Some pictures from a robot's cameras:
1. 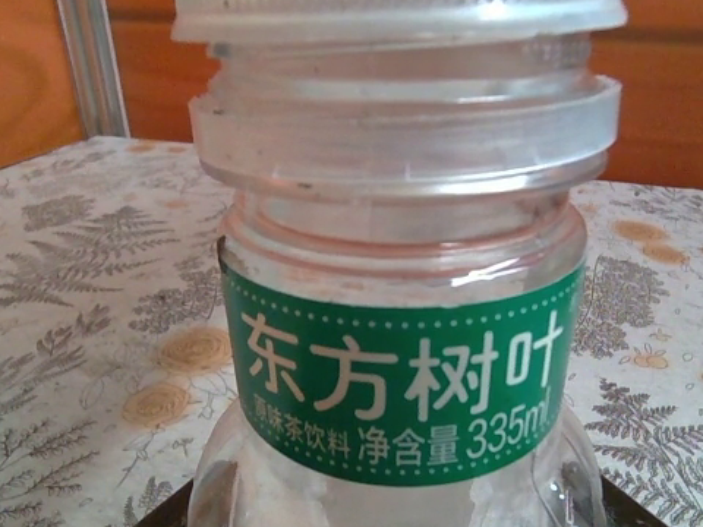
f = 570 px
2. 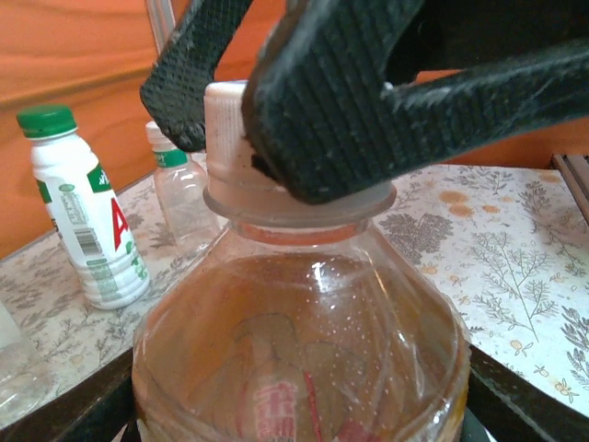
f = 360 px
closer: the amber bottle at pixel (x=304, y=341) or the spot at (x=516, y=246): The amber bottle at pixel (x=304, y=341)
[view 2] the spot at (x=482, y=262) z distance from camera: 38.2 cm
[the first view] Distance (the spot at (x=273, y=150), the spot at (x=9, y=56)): 65.0 cm
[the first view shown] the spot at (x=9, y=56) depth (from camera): 59.6 cm
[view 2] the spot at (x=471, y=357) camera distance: 6.6 cm
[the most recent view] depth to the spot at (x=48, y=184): 30.5 cm
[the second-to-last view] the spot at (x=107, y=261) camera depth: 37.0 cm
